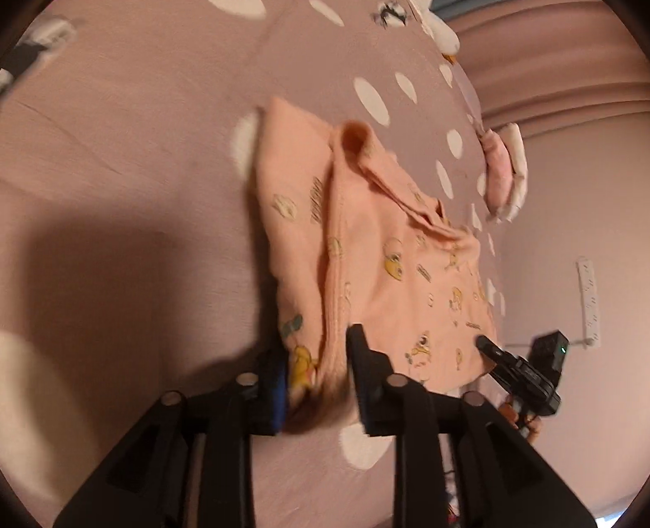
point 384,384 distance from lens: 78mm
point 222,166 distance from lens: 114mm
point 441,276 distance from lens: 247mm
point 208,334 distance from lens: 97mm
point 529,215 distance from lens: 1015mm
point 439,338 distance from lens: 218mm
